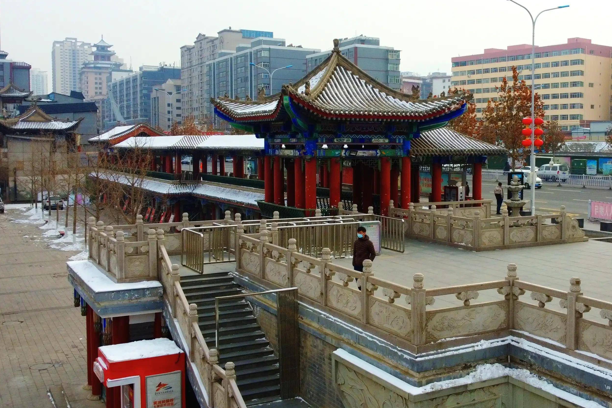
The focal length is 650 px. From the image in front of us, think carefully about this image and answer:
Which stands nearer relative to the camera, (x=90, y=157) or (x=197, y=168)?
(x=197, y=168)

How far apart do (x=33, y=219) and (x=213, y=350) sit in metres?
44.4

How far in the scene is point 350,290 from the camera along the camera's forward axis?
978 cm

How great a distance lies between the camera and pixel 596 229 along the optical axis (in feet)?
99.1

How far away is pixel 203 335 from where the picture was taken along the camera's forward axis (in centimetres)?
1204

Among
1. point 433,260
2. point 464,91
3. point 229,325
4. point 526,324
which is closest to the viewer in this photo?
point 526,324

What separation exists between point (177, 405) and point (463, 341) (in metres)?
5.28

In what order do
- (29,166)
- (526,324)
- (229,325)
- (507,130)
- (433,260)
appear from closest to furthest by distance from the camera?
(526,324) < (229,325) < (433,260) < (507,130) < (29,166)

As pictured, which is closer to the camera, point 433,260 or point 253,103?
point 433,260

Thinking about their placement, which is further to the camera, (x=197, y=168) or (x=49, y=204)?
(x=49, y=204)

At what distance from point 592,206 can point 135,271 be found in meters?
26.8

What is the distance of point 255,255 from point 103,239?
12.1ft

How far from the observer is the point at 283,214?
21410 millimetres

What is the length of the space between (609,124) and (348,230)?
2777 inches

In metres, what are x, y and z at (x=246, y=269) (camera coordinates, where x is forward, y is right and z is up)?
(13.17, -1.20, -1.31)

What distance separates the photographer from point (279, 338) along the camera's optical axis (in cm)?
1099

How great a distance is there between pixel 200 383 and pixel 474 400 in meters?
4.43

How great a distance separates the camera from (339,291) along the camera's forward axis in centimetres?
1007

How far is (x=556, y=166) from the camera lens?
56348 millimetres

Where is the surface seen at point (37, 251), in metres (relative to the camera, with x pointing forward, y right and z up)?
(35.28, -14.28, -2.52)

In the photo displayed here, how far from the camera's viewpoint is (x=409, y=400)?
27.1 feet

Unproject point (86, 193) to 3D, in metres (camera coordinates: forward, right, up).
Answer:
(45.82, -15.20, 0.72)

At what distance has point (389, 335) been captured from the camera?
891 centimetres
